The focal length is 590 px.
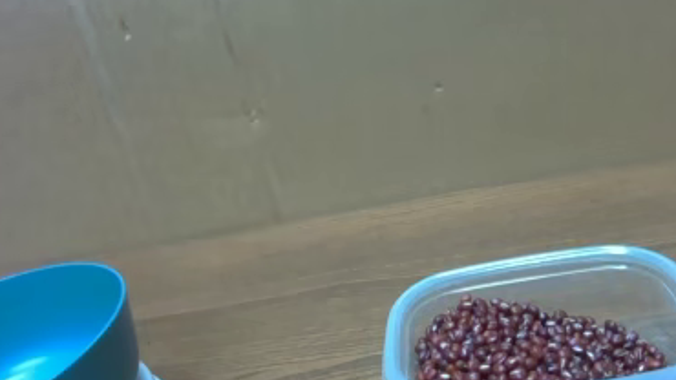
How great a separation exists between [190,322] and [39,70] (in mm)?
317

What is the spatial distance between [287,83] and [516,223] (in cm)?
26.6

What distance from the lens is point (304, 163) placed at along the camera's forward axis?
25.23 inches

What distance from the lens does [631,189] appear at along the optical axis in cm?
53.8

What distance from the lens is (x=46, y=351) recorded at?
0.416 m

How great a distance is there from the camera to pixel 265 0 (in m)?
0.584

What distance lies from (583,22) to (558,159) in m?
0.139

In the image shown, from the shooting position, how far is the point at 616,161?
1.949ft

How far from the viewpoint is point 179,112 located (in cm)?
63.8

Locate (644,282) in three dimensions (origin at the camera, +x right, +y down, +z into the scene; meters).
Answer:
(0.169, 0.051, 0.308)

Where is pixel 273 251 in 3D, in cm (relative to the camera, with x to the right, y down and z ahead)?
(-6.3, 6.2, 60.6)

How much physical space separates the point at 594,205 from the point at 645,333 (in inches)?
9.32

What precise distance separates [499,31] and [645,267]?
32.3 centimetres

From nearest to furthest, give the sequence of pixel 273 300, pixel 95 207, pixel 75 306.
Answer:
pixel 75 306 → pixel 273 300 → pixel 95 207

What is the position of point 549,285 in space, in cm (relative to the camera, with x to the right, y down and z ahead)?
(12.3, 5.6, 33.2)

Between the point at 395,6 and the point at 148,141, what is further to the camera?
the point at 148,141

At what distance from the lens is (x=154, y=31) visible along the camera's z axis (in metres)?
0.610

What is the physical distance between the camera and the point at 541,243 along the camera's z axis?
487 millimetres

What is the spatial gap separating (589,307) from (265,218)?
1.346 feet

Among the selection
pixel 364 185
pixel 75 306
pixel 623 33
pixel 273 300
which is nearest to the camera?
pixel 75 306

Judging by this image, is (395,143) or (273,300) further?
(395,143)

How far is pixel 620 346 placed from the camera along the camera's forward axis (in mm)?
288

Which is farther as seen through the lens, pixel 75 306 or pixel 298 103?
pixel 298 103
